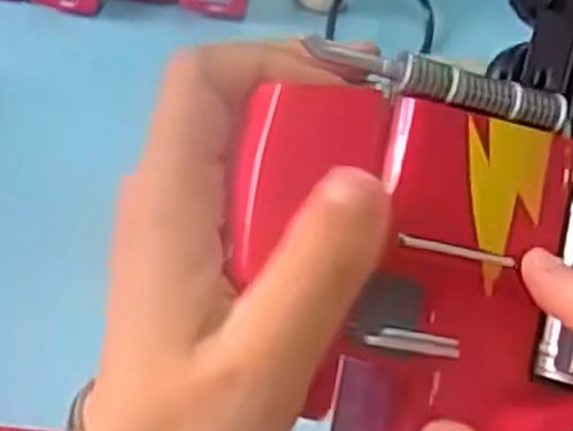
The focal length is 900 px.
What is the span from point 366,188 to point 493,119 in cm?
3.9

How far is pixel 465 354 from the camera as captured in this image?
22.5cm

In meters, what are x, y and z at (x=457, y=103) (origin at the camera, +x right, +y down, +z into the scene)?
(0.041, -0.027, 0.219)

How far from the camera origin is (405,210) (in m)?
0.217

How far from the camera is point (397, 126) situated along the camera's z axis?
21.9 centimetres

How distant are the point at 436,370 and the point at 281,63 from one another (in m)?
0.084

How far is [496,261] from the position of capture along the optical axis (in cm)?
22.3

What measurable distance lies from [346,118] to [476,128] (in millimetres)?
32

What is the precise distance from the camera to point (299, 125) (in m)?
0.217

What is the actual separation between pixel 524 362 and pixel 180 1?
32.82 inches

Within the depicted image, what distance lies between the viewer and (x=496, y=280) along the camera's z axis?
225 millimetres

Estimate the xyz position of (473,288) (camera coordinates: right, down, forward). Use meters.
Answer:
(0.046, 0.018, 0.225)

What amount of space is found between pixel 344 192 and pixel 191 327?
0.154 ft

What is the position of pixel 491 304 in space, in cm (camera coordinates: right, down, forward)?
(5.0, 2.2, 22.6)

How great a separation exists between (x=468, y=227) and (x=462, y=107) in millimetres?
29

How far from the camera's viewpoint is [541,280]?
21.4cm

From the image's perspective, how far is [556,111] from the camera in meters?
0.226

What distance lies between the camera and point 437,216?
0.719ft
